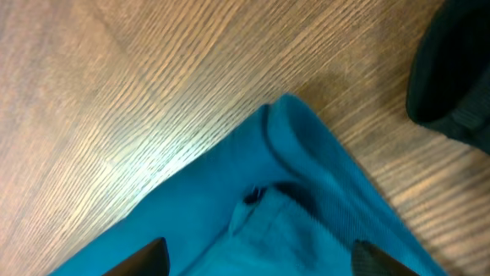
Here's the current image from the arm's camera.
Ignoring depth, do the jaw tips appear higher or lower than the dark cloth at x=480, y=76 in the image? lower
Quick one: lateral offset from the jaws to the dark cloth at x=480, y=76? 0.074 m to the right
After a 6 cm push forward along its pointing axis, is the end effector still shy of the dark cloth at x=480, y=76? no
